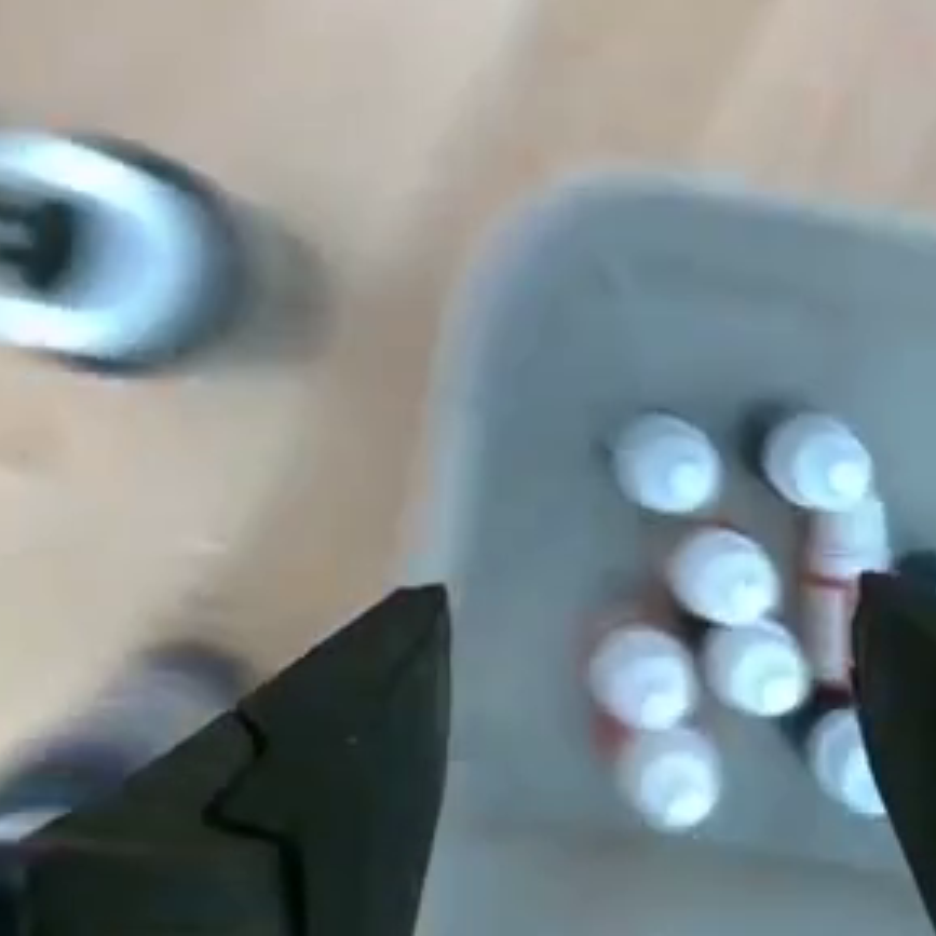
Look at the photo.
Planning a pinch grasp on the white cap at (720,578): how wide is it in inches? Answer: 0.8 inches
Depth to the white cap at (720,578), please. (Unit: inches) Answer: Its depth is about 7.7 inches.
